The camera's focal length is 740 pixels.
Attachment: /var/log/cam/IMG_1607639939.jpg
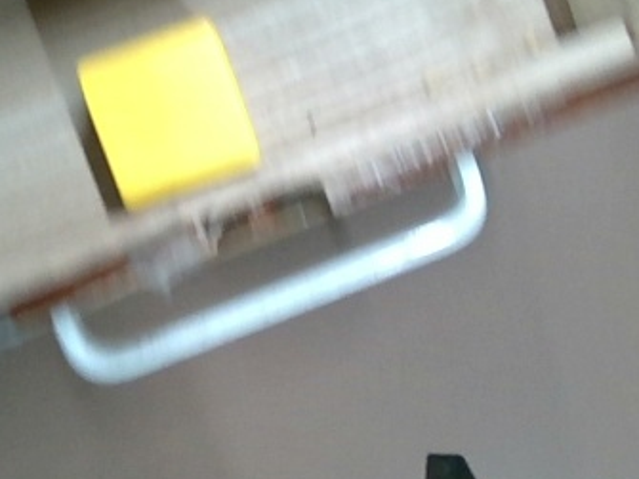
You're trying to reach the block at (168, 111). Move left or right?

Left.

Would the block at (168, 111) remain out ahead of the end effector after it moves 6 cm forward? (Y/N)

Y.

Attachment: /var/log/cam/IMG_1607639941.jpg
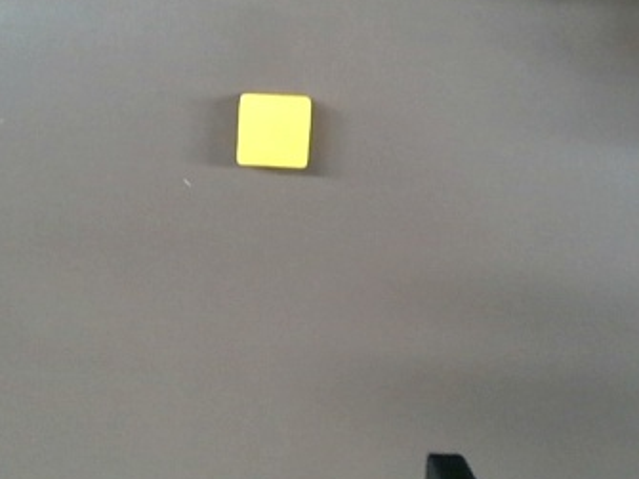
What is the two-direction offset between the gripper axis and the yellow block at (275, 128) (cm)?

Right 2.2 cm, then up 7.0 cm.

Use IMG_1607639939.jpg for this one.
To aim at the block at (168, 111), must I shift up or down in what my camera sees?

Up.

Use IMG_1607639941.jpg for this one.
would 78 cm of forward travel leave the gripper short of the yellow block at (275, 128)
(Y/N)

N.

